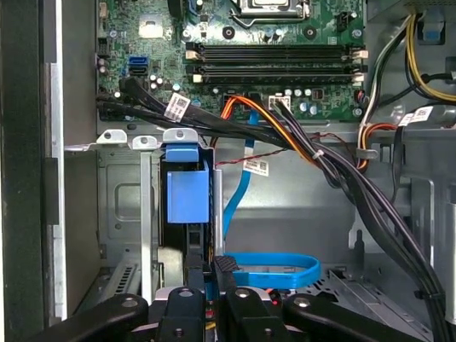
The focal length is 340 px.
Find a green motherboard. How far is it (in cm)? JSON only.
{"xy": [138, 26], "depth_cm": 31.0}
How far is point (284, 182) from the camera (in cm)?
33.1
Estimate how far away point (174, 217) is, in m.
0.171
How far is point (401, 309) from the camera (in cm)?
26.2
